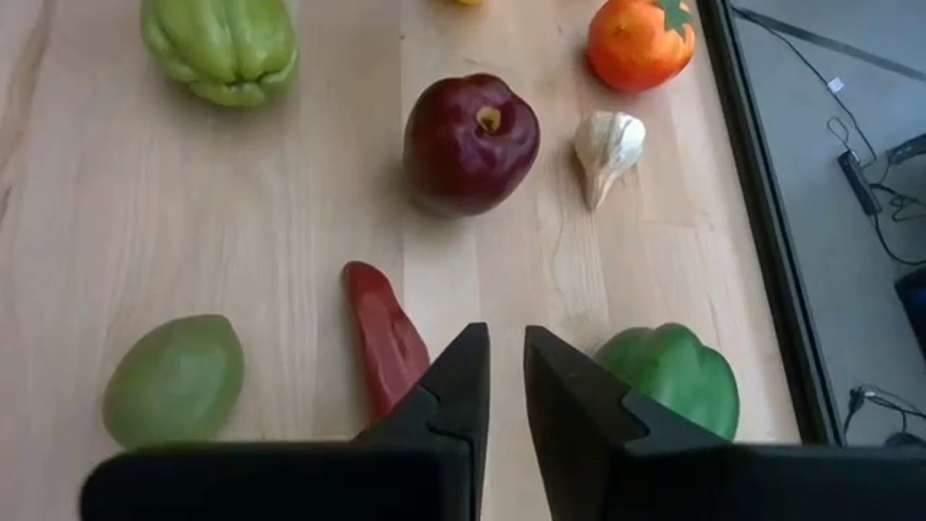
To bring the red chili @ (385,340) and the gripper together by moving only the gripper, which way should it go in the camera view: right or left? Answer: left
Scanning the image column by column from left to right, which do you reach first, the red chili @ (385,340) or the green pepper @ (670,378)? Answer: the red chili
